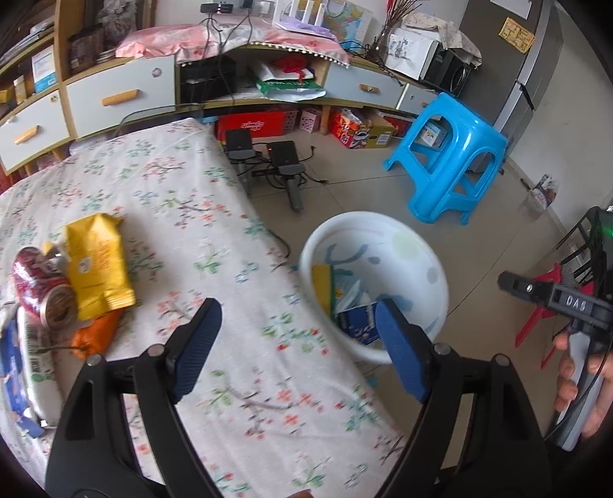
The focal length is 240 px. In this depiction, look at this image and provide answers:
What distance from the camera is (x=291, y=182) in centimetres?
67.9

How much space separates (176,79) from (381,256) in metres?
0.734

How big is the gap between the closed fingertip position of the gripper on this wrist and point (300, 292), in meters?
0.077

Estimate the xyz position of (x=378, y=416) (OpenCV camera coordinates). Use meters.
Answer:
(0.066, 0.143, 0.144)

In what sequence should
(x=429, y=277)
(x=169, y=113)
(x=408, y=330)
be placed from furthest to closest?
1. (x=169, y=113)
2. (x=429, y=277)
3. (x=408, y=330)

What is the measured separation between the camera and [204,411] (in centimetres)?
12.7

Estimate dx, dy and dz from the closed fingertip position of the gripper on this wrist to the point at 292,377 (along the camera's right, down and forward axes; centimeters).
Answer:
(-0.3, 6.8, 2.6)

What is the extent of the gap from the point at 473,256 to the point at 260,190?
88.6 centimetres

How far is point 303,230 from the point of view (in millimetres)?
672

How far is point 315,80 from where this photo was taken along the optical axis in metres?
0.784

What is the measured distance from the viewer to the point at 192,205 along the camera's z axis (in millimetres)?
235

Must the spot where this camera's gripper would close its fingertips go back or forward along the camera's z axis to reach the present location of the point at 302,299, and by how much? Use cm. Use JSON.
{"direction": "forward", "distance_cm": 7.0}

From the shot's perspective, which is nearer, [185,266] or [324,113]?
[185,266]

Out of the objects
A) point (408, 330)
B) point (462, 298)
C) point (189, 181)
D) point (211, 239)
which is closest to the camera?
point (408, 330)

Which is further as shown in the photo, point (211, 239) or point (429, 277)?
point (429, 277)

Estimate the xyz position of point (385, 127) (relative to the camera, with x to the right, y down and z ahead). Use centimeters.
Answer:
(43.3, -55.9, 101.0)

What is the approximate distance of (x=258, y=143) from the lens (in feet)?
2.928

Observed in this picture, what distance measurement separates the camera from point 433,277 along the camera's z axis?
0.269 metres

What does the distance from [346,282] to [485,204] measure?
134.3 centimetres

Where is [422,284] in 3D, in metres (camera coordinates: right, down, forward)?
(0.173, 0.060, 0.289)

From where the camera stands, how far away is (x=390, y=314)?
0.094m

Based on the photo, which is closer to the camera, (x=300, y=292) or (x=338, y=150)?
(x=300, y=292)

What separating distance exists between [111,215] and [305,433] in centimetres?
26.7

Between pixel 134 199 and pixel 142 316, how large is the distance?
143mm

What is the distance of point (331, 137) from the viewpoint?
1.050 m

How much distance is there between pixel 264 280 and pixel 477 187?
41.35 inches

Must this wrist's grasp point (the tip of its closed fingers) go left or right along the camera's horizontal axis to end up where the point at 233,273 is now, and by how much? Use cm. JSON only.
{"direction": "left", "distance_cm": 5.5}
